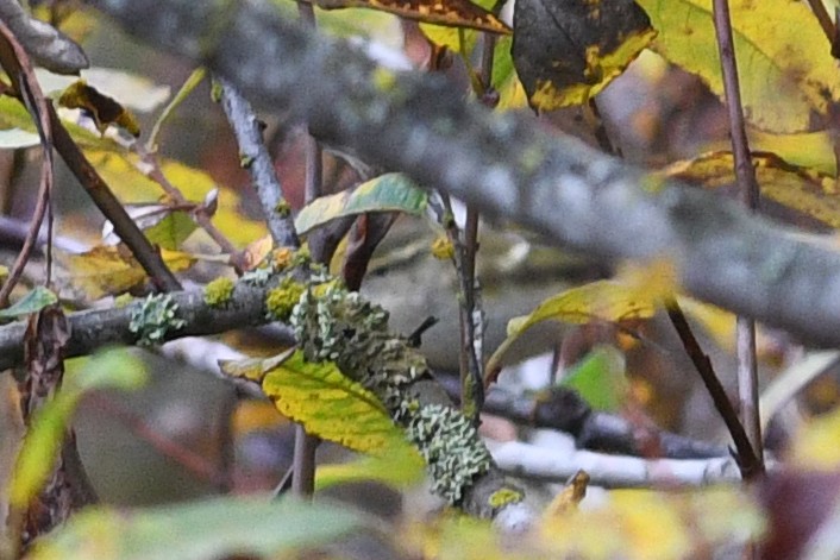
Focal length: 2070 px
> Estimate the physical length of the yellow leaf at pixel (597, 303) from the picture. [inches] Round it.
~2 in
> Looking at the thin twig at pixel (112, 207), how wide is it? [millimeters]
~5 mm
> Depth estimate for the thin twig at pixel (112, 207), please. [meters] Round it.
~0.50 m
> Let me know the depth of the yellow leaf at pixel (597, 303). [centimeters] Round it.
~52 cm
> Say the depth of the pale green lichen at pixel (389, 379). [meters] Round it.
~0.50 m
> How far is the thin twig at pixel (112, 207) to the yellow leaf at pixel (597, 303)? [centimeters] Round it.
~12 cm
